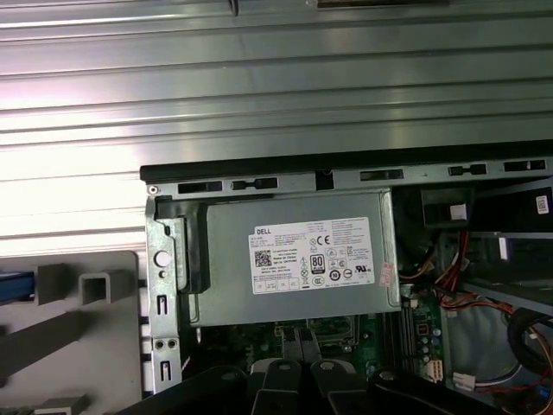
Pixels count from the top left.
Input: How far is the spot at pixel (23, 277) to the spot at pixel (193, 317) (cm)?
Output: 21.2 cm.
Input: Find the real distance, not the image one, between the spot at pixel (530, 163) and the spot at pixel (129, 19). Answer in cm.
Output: 41.8 cm.
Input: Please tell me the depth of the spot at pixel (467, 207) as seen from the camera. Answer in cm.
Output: 22.2 cm.
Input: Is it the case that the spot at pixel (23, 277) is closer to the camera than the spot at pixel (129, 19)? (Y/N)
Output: Y.
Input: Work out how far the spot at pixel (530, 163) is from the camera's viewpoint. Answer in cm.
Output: 21.5 cm.
